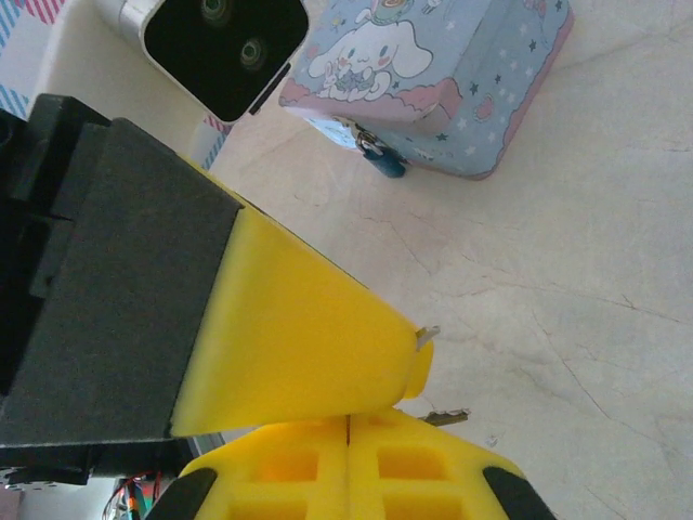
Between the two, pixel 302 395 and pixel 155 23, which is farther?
pixel 155 23

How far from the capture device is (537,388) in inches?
8.32

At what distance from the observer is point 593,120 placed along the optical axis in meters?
0.24

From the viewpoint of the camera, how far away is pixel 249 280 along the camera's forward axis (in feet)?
0.20

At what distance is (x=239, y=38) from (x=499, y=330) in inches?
7.60

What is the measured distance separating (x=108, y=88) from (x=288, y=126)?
1.275ft

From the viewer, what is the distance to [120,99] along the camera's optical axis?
0.11 m

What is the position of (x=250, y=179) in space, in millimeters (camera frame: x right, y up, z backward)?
(-107, 97, -501)

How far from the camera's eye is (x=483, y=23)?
22.1 centimetres

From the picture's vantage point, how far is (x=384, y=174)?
336mm

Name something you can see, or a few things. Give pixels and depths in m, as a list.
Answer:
- pale blue cartoon tin (454,76): 0.221 m
- table (564,271): 0.221 m

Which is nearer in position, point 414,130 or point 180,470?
point 414,130

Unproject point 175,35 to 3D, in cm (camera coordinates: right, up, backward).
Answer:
(-4.0, 5.4, -10.1)

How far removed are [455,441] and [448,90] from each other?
19.7 centimetres

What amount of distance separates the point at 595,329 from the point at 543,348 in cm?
2.6

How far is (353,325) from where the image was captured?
0.07m

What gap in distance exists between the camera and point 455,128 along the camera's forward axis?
236 millimetres

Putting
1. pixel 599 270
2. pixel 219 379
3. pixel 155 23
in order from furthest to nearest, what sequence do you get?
pixel 599 270, pixel 155 23, pixel 219 379
